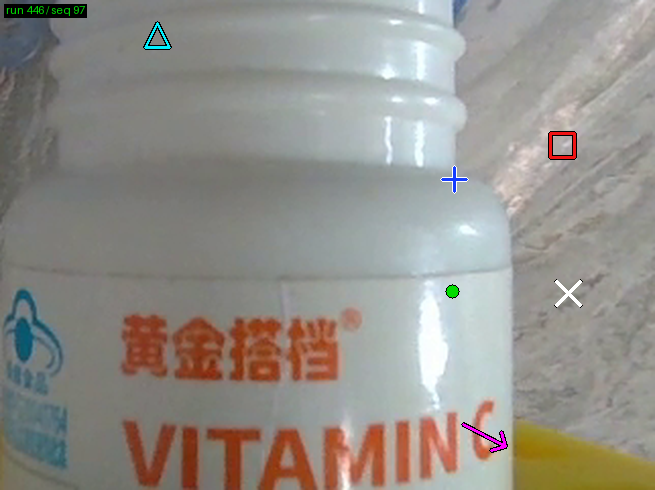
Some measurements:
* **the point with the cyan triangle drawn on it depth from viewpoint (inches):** 2
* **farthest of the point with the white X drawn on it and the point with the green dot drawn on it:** point with the white X drawn on it
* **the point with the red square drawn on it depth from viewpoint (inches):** 5
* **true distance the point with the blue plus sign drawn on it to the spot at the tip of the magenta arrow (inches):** 1
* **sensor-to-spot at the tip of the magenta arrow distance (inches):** 3
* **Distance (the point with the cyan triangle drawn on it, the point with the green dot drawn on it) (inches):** 1
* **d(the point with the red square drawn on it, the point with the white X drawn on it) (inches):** 1
